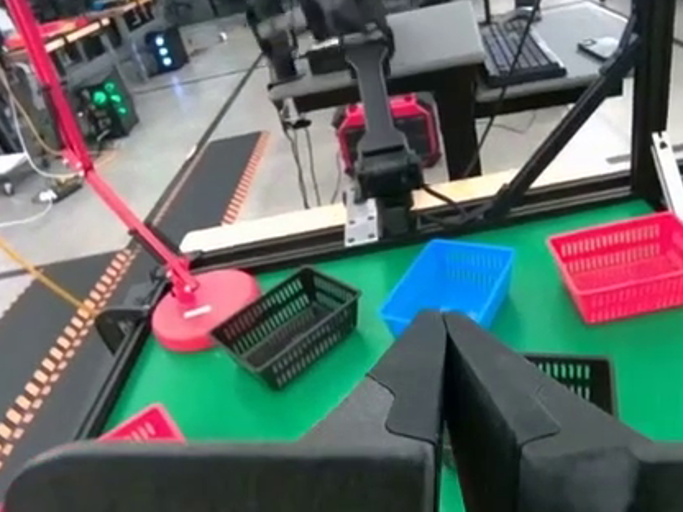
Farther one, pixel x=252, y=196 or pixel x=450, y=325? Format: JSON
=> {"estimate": "pixel x=252, y=196"}
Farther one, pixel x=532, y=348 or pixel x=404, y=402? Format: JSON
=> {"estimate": "pixel x=532, y=348"}
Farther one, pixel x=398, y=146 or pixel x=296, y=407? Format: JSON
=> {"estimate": "pixel x=398, y=146"}
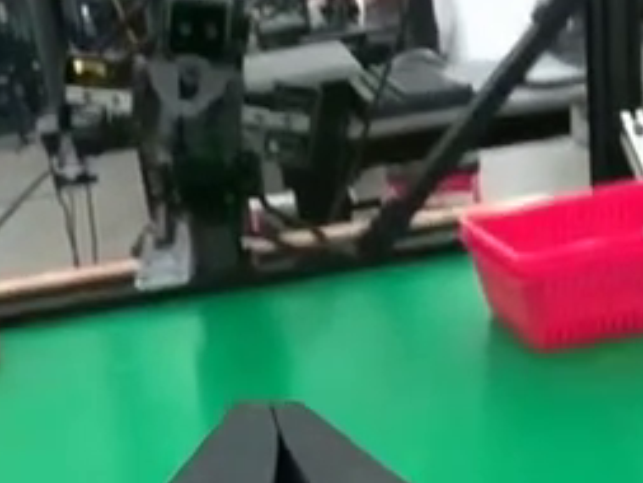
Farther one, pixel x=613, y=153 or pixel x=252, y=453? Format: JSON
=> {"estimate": "pixel x=613, y=153"}
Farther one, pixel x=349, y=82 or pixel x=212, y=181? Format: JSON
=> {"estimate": "pixel x=349, y=82"}
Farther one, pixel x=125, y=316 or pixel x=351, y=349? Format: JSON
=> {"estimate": "pixel x=125, y=316"}
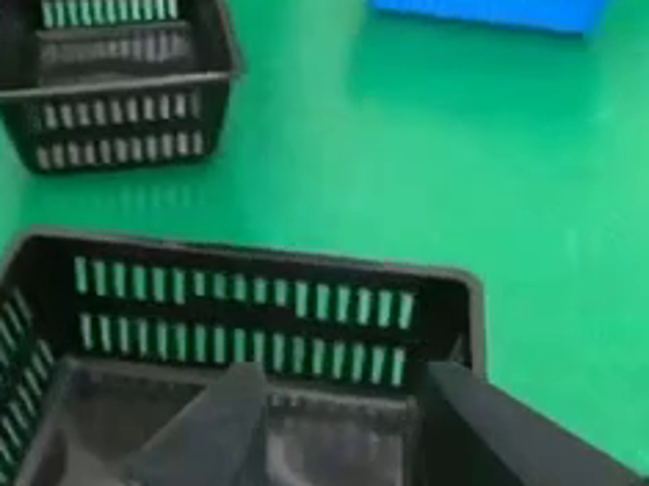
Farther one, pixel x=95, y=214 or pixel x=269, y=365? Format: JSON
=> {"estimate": "pixel x=95, y=214"}
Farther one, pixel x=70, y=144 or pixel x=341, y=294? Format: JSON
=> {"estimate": "pixel x=70, y=144"}
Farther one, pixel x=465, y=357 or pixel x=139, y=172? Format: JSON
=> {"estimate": "pixel x=139, y=172"}
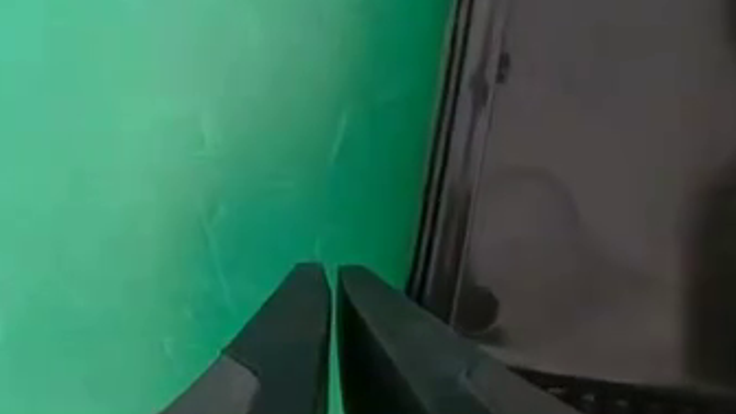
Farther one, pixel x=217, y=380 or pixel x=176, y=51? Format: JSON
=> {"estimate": "pixel x=176, y=51"}
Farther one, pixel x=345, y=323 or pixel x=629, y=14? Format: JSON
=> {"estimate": "pixel x=629, y=14"}
